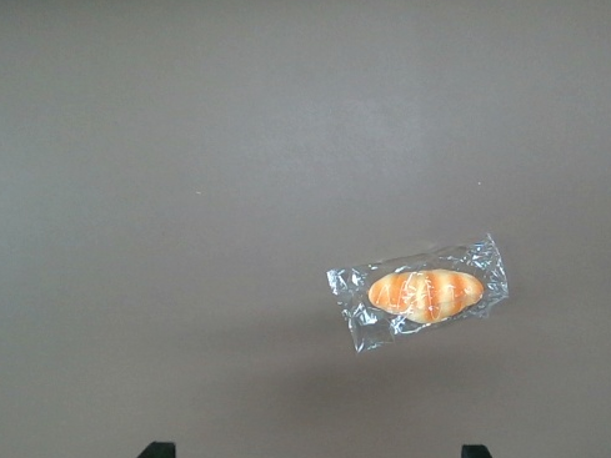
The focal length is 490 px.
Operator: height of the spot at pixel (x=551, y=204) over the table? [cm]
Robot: 0.0cm
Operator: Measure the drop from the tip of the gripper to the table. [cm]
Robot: 41.4cm
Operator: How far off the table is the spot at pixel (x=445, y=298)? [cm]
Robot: 1.8cm
